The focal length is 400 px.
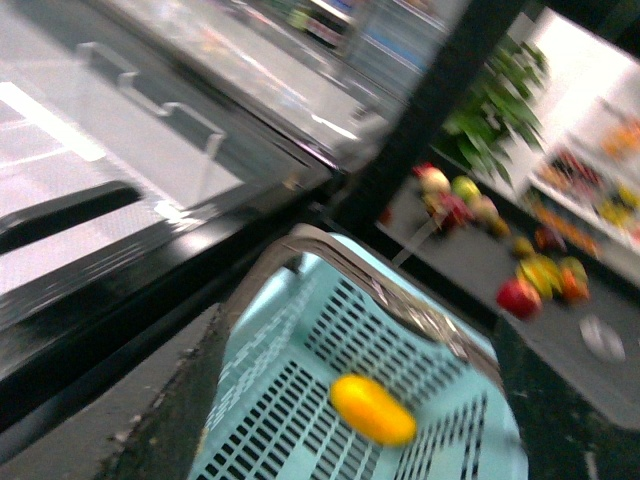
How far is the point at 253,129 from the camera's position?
0.726m

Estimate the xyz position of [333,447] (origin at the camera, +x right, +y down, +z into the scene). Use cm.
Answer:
(1.7, 25.3, 49.7)

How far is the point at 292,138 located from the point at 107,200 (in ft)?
1.343

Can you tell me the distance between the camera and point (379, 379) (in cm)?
54.3

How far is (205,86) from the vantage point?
748 millimetres

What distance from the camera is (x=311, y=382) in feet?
1.821

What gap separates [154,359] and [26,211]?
355mm

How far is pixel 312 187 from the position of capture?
26.54 inches

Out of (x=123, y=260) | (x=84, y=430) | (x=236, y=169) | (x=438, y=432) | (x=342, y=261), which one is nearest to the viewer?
(x=84, y=430)

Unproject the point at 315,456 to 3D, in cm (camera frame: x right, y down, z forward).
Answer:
(-0.5, 25.5, 47.9)

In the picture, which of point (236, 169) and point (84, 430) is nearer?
point (84, 430)

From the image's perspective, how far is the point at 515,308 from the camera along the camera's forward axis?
93.0 cm

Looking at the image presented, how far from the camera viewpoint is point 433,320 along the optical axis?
25.6 cm

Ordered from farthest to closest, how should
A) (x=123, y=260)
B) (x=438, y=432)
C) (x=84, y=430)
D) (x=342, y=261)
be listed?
(x=438, y=432), (x=123, y=260), (x=342, y=261), (x=84, y=430)

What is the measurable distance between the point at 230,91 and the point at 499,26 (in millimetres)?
472

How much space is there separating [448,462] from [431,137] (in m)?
0.490

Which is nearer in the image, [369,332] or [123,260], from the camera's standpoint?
[123,260]

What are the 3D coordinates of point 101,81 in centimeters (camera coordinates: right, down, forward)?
(-42.1, -31.6, 76.3)

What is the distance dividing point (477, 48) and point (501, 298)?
23.31 inches

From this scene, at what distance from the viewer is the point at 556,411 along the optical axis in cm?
7.7

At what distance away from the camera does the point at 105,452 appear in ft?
0.197

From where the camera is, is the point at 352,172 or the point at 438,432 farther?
the point at 352,172

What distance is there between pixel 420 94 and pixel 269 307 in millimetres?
445
